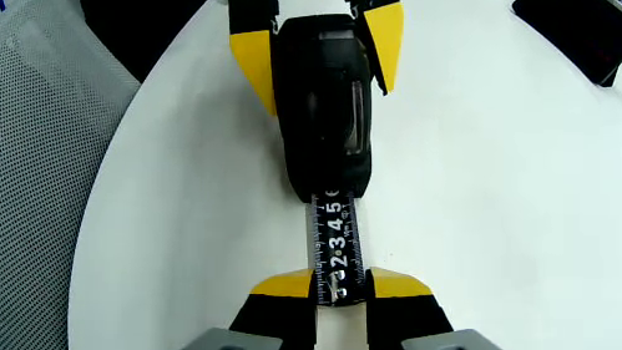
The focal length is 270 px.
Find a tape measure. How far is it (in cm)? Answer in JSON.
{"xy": [337, 239], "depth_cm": 12.3}
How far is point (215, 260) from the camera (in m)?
0.13
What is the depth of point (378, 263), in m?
0.13
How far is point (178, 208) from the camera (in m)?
0.15
